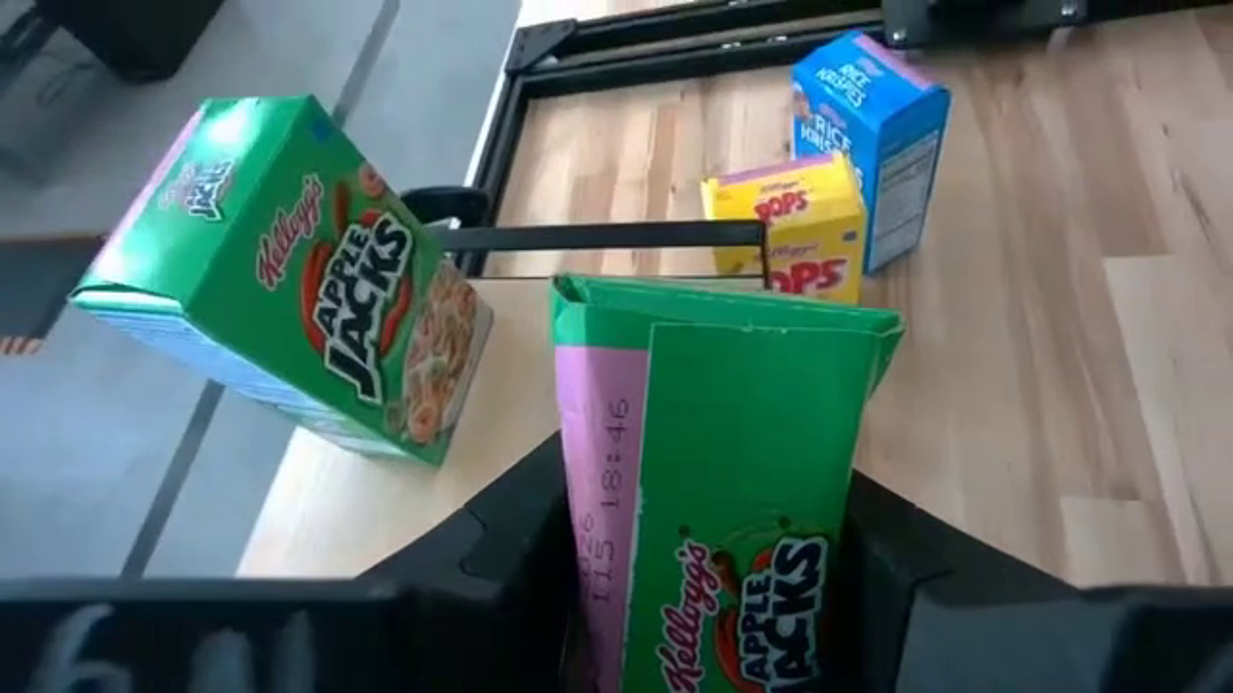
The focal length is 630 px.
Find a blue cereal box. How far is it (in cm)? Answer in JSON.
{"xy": [871, 108], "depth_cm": 30.1}
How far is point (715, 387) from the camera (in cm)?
6.8
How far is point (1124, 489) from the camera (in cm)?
30.6
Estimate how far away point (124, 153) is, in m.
2.48
